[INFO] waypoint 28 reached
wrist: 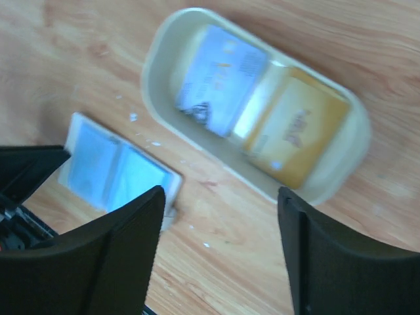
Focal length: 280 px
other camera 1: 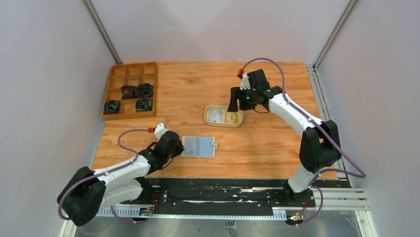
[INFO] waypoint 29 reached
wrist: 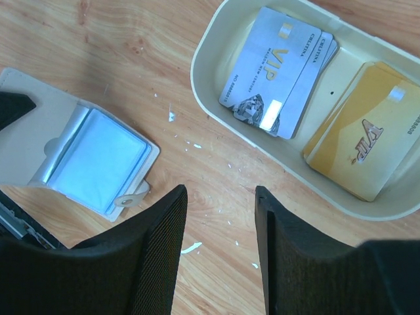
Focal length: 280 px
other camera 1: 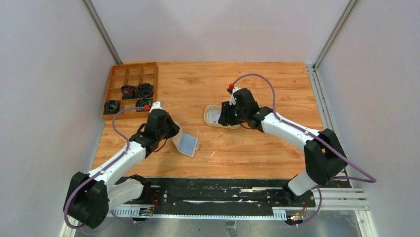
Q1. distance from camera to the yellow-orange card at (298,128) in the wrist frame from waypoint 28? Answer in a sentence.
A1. Measured from the camera, the yellow-orange card at (298,128) in the wrist frame from waypoint 28 is 24.2 centimetres away.

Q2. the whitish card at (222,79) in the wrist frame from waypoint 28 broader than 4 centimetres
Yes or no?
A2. yes

